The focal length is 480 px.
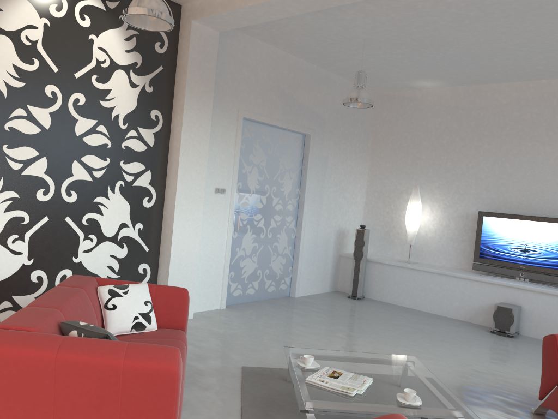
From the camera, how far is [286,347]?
12.8 ft

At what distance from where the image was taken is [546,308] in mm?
6171

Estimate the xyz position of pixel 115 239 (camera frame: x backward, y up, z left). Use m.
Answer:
(-4.98, -0.31, 1.69)

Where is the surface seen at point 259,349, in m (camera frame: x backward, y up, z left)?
(-4.70, -1.36, 0.19)

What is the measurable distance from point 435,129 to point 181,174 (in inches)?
178

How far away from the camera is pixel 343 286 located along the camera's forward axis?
8178 millimetres

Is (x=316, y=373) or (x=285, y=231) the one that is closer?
(x=316, y=373)

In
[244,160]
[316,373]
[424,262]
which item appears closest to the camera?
[316,373]

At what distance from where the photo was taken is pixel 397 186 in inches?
325

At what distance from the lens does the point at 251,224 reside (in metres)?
6.62

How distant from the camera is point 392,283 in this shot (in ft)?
24.9

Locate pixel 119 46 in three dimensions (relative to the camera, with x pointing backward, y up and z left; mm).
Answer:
(-4824, 1629, 1597)

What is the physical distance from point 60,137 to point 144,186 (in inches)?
40.0

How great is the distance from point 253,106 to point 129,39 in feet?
6.15

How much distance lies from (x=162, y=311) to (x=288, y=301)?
11.2 feet

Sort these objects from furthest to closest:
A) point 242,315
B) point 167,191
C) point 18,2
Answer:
point 242,315 → point 167,191 → point 18,2

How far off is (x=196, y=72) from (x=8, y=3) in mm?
1885

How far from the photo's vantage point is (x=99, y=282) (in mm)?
3810

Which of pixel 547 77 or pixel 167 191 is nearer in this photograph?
pixel 167 191

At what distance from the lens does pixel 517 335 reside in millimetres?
6270

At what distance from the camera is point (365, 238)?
761cm

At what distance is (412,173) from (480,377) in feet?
13.8

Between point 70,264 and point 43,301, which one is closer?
point 43,301
